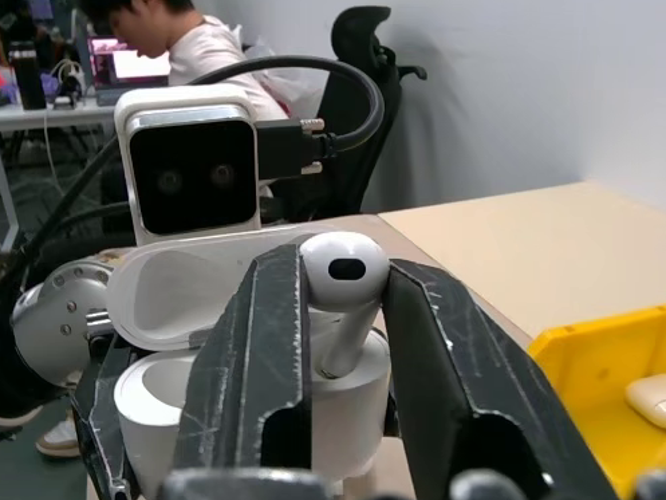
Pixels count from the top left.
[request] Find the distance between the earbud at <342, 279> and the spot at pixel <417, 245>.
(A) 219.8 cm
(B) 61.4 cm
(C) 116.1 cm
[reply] B
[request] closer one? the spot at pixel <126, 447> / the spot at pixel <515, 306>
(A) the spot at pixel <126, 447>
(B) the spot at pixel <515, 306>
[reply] A
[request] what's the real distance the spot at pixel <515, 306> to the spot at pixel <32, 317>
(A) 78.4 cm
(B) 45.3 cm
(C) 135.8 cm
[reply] B
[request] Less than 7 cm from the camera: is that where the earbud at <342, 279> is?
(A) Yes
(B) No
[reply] B
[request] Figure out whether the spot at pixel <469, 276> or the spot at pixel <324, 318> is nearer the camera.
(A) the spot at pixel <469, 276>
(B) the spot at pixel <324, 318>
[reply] B
